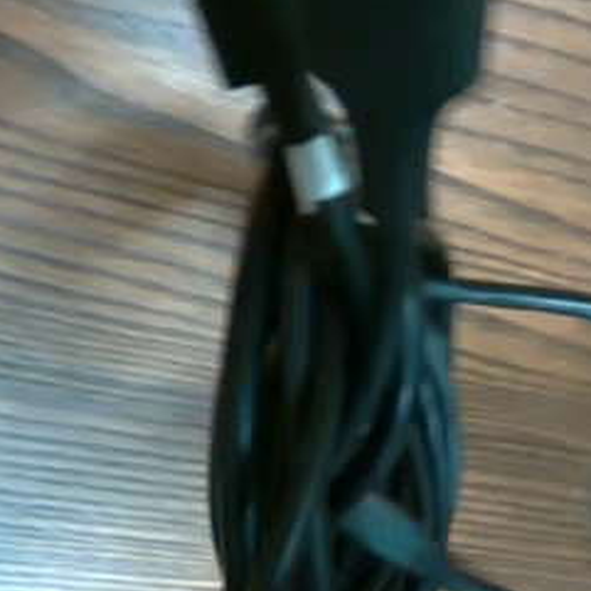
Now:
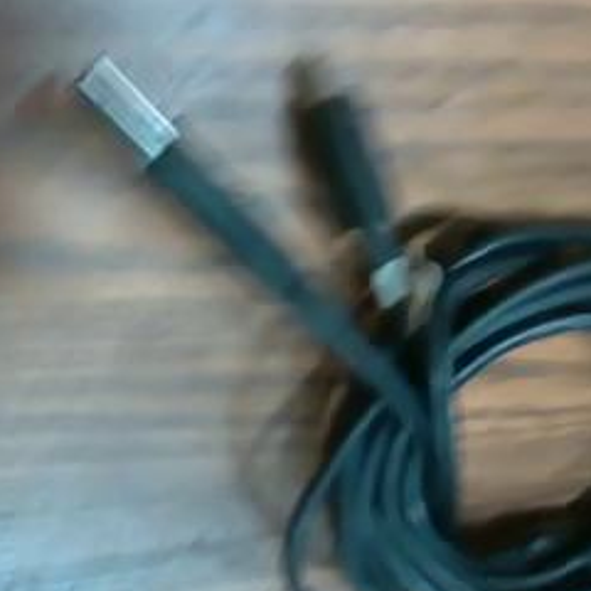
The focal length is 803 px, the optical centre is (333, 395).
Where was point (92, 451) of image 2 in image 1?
[178, 292]
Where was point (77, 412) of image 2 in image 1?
[177, 257]
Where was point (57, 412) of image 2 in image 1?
[163, 252]
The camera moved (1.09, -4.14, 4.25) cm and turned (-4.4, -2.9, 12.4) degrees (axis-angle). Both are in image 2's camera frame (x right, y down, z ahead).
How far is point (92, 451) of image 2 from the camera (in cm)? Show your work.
In image 1: (178, 292)
Lens distortion: small
Without the rotation = (178, 292) rotated by (4.4, 2.9, -12.4) degrees = (193, 262)
Parallax in y = 262 - 451 = -189 px
Pixels from centre = 262 - 395 = -133 px
Depth = (focal length * move down - pixels from centre * move ahead) / parallax = (803 * (-4.14) - (-133) * 4.25) / (-189) = (-3324.42 - (-565.25)) / (-189) = -2759.17 / (-189) = 14.6 cm
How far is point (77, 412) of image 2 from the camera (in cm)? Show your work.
In image 1: (177, 257)
Lens distortion: small
Without the rotation = (177, 257) rotated by (4.4, 2.9, -12.4) degrees = (184, 227)
Parallax in y = 227 - 412 = -185 px
Pixels from centre = 227 - 395 = -168 px
Depth = (focal length * move down - pixels from centre * move ahead) / parallax = (803 * (-4.14) - (-168) * 4.25) / (-185) = (-3324.42 - (-714)) / (-185) = -2610.42 / (-185) = 14.1 cm
